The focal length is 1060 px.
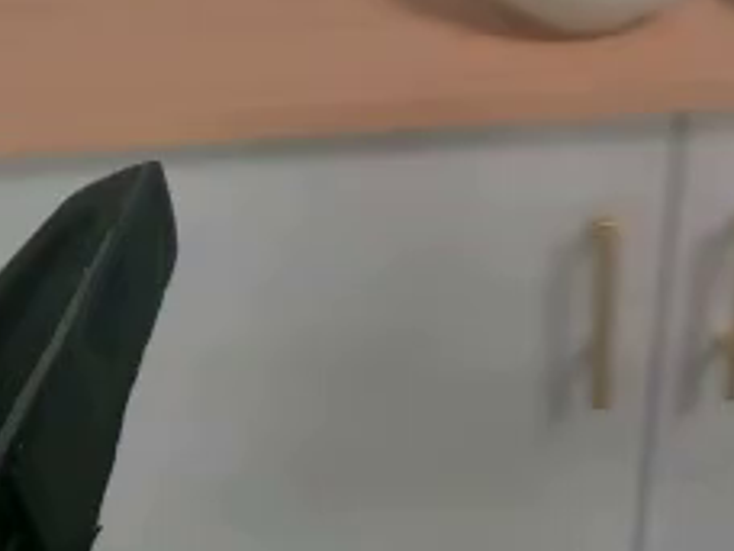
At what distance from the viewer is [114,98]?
1.565 ft

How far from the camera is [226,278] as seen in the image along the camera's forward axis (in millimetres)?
544

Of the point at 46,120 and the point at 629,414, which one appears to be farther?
the point at 629,414

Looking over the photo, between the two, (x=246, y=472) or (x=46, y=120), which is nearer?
(x=46, y=120)

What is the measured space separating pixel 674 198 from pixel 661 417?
18.5 cm

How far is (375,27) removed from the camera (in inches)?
20.06

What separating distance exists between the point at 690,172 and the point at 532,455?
24.2 cm

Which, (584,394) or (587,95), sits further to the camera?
(584,394)

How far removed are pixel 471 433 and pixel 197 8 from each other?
29.8 centimetres

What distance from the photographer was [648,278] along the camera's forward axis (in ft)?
1.80

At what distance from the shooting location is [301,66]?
485 millimetres

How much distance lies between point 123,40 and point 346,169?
0.414 ft

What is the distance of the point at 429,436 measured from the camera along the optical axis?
64.8cm

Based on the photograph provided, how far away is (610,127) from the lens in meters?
0.47

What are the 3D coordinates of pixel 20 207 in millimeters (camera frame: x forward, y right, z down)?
(509, -161, -32)

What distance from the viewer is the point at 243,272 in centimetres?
54.2

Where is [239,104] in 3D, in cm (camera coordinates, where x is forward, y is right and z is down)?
(46.4, -5.5, -7.5)

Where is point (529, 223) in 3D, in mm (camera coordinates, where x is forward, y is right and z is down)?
(521, 83, -26)

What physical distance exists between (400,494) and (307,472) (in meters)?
0.07

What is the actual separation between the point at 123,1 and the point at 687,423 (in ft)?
1.36

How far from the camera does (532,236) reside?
526 millimetres
